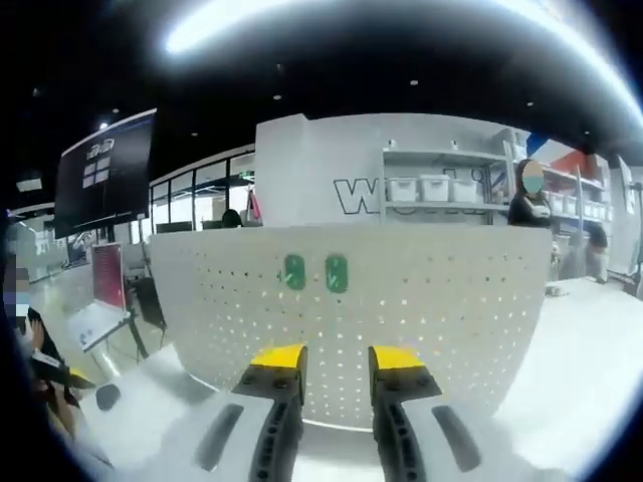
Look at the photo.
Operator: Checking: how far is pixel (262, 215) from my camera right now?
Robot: 279.3 cm
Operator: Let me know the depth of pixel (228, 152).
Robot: 355.5 cm
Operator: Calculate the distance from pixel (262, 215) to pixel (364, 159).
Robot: 155.6 cm
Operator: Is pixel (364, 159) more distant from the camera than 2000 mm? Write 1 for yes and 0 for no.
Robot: 1
